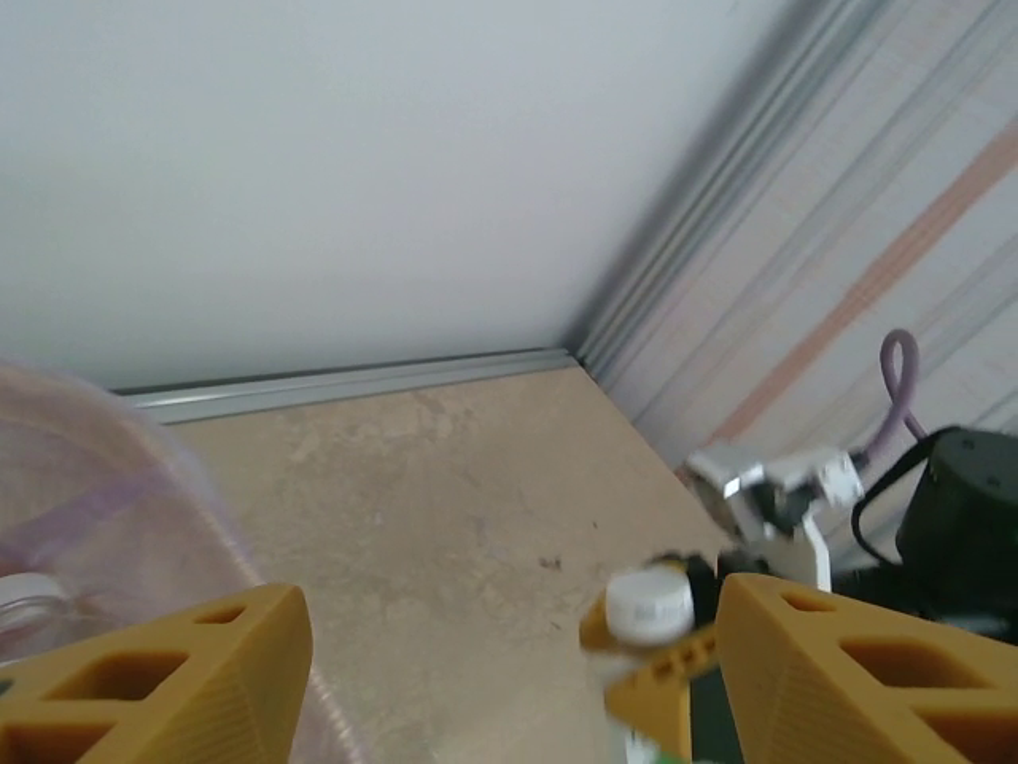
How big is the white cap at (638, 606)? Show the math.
Real size ≈ 4.0 cm
Endpoints: (607, 609), (692, 603)
Apparent size = √((692 - 607)² + (609 - 603)²) = 85 px
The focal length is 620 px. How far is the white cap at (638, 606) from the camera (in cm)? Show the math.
Depth = focal length × real size / apparent size = 620 × 4.0 / 85 = 29.2 cm
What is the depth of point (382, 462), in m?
0.671
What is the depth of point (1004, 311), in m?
0.689
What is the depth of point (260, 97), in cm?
50.9
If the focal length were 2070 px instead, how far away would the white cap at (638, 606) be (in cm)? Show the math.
Depth = focal length × real size / apparent size = 2070 × 4.0 / 85 = 97.4 cm
